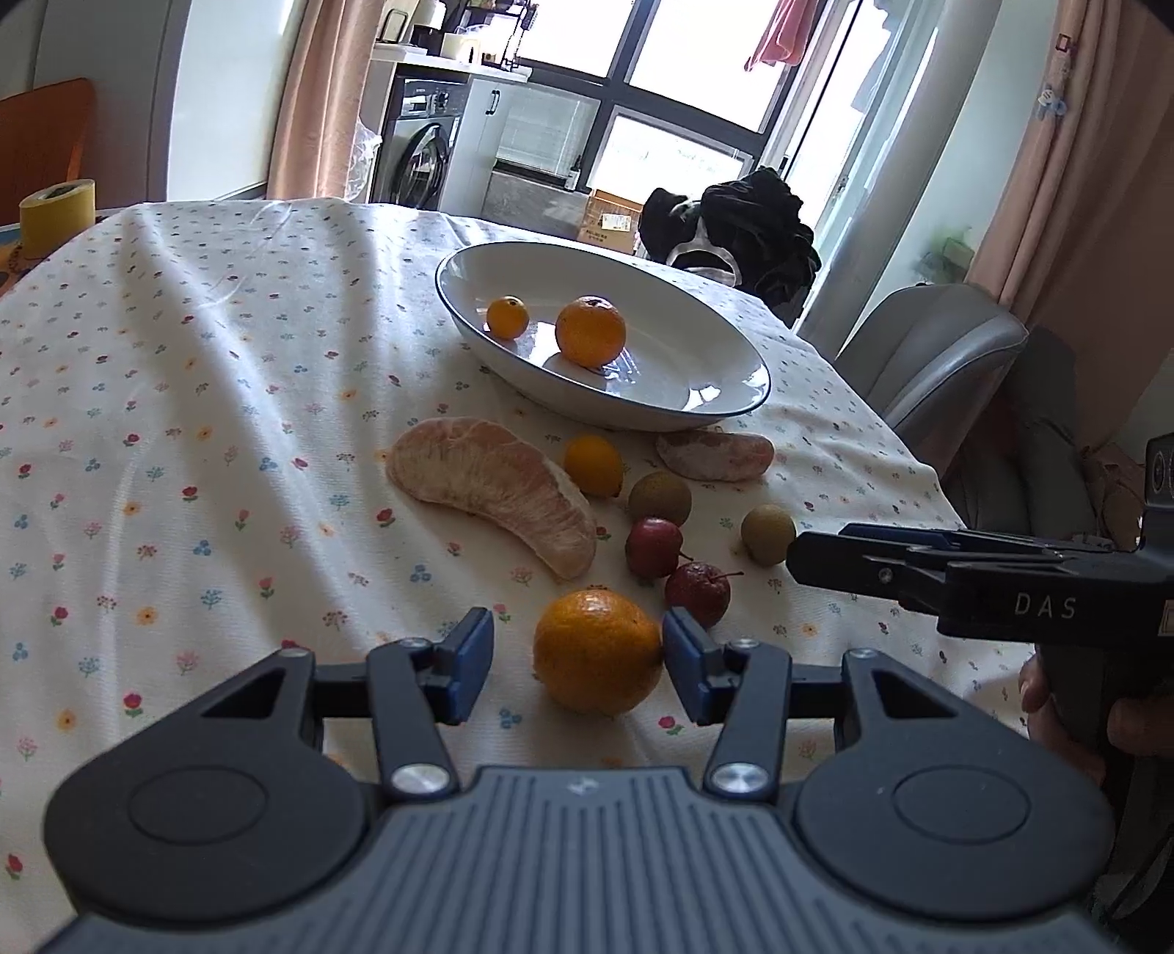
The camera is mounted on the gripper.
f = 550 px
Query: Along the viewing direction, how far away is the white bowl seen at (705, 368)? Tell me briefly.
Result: The white bowl seen at (705, 368) appears at a camera distance of 13.7 inches.
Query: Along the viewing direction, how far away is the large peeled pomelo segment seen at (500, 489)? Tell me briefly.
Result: The large peeled pomelo segment seen at (500, 489) appears at a camera distance of 8.1 inches.
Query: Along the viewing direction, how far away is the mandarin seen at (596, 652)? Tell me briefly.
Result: The mandarin seen at (596, 652) appears at a camera distance of 5.4 inches.
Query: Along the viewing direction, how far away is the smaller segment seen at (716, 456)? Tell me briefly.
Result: The smaller segment seen at (716, 456) appears at a camera distance of 10.5 inches.
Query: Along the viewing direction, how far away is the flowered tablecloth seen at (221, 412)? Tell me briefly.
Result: The flowered tablecloth seen at (221, 412) appears at a camera distance of 7.5 inches.
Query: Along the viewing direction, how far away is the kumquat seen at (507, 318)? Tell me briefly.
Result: The kumquat seen at (507, 318) appears at a camera distance of 11.7 inches.
